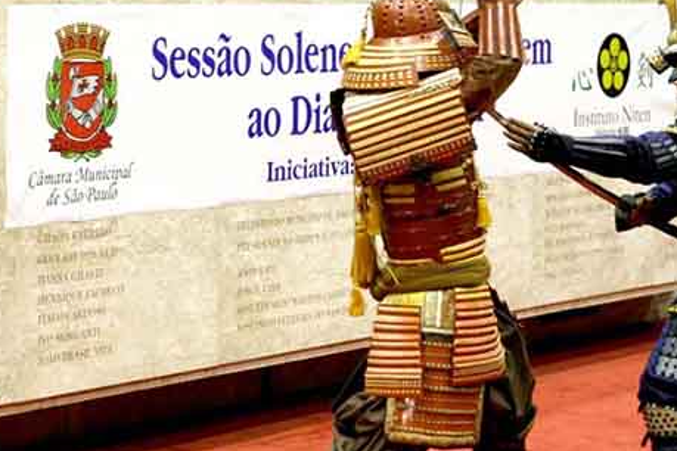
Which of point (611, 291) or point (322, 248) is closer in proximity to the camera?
point (322, 248)

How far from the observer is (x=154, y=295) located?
7.14m

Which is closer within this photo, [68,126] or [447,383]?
[447,383]

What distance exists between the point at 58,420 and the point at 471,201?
9.09 ft

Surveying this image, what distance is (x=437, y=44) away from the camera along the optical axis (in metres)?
5.22

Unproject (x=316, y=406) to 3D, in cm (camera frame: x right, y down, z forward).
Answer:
(-10, 83, 824)

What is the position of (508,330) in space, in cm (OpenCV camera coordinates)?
(52, 32, 552)

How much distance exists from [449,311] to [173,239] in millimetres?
2209

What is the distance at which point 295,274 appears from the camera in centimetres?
766

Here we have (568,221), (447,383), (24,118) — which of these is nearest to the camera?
(447,383)

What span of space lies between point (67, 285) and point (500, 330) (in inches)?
80.0

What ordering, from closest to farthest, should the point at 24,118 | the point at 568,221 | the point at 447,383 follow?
the point at 447,383 < the point at 24,118 < the point at 568,221

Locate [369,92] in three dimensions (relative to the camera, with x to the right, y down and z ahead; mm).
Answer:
(90, -387, 5201)

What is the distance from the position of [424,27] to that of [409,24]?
0.04 metres

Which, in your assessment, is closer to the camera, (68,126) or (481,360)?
(481,360)

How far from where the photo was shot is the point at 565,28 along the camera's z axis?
344 inches

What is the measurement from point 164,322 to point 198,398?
898 mm

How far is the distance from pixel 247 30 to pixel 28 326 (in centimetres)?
157

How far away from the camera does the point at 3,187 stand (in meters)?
6.62

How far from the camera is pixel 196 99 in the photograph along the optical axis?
7251 millimetres

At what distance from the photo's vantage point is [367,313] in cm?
798

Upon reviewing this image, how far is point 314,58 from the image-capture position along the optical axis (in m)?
7.66

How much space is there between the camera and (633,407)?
26.6 ft
